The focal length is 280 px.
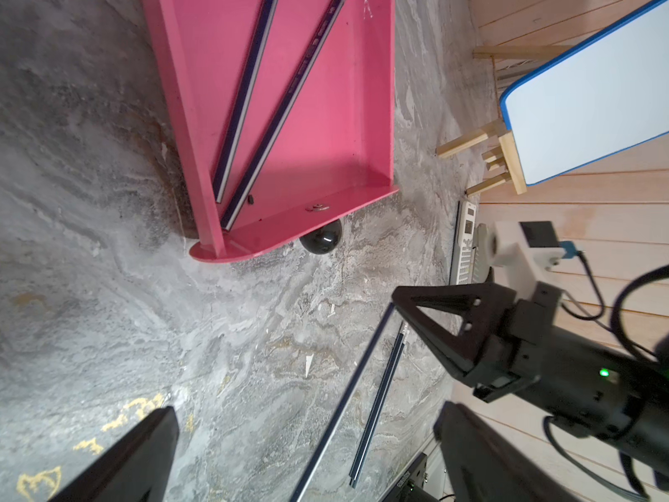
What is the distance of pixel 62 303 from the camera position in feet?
0.34

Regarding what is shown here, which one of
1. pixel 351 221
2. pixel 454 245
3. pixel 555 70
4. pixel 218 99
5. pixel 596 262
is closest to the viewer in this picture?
pixel 218 99

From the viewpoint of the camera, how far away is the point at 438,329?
0.23 metres

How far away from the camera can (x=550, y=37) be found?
1.901 ft

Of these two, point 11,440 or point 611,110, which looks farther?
point 611,110

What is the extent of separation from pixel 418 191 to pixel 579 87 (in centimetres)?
18.5

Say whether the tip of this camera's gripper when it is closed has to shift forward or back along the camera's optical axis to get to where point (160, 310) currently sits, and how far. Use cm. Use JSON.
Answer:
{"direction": "forward", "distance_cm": 4.2}

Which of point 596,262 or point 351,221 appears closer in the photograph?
point 351,221

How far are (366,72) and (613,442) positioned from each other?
280 mm

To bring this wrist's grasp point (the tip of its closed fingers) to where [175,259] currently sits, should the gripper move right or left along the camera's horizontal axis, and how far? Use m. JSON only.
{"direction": "left", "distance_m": 0.074}

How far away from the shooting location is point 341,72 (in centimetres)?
21.0

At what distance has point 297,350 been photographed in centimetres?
22.5

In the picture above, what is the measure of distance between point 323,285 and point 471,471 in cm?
17.0

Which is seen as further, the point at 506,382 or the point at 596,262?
the point at 596,262

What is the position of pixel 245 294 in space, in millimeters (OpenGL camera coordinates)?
(-59, -27, -178)

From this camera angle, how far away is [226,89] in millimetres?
144

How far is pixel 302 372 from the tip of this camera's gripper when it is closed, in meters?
0.15

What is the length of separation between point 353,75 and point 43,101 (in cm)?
18.9

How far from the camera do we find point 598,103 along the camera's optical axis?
1.191 feet

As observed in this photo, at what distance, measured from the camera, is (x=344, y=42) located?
0.21 meters

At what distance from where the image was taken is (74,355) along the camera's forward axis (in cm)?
10.9

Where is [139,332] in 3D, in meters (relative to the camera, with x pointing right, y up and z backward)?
(-0.096, -0.038, -0.129)

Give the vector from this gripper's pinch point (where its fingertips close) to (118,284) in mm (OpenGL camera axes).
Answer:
(-90, 38, -26)

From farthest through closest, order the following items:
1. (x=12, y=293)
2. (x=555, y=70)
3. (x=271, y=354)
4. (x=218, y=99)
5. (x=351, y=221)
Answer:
(x=555, y=70), (x=351, y=221), (x=271, y=354), (x=218, y=99), (x=12, y=293)

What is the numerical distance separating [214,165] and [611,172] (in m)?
0.74

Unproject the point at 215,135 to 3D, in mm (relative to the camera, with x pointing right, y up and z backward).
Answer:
(-63, 56, -142)

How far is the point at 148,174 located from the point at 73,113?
0.107ft
